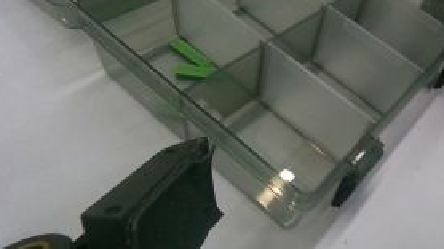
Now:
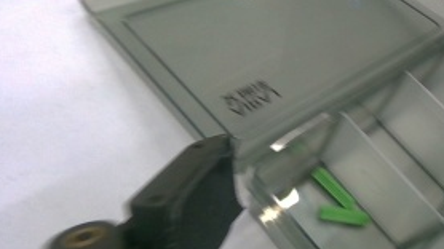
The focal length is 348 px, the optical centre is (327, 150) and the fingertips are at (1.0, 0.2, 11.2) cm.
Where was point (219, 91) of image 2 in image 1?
out of view
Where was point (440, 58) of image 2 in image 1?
out of view
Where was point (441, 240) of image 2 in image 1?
[269, 61]
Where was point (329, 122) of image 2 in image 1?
out of view
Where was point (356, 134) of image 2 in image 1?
out of view
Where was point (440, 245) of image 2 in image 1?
[271, 68]
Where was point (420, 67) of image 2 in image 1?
out of view
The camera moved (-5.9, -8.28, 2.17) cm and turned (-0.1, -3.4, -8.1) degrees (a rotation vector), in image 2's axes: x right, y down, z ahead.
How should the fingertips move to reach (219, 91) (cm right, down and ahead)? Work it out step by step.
Same point in image 1: out of view, so can't triangulate
Depth by eye ~ 18.8 cm
Right of the camera = (x - centre x) * depth / focal length = (219 - 327) * 18.8 / 348 = -5.8 cm
Down from the camera = (y - centre y) * depth / focal length = (91 - 150) * 18.8 / 348 = -3.2 cm
From the fingertips = (right, down, depth) - fingertips = (-5.8, -3.2, 18.8) - (1.0, 0.2, 11.2) = (-6.8, -3.4, 7.6) cm
Between the fingers? no
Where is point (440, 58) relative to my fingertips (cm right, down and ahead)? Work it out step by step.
Same point in image 1: out of view, so can't triangulate
Depth by eye ~ 21.0 cm
Right of the camera = (x - centre x) * depth / focal length = (440 - 327) * 21.0 / 348 = 6.8 cm
Down from the camera = (y - centre y) * depth / focal length = (58 - 150) * 21.0 / 348 = -5.6 cm
From the fingertips = (right, down, depth) - fingertips = (6.8, -5.6, 21.0) - (1.0, 0.2, 11.2) = (5.8, -5.8, 9.8) cm
Between the fingers? no
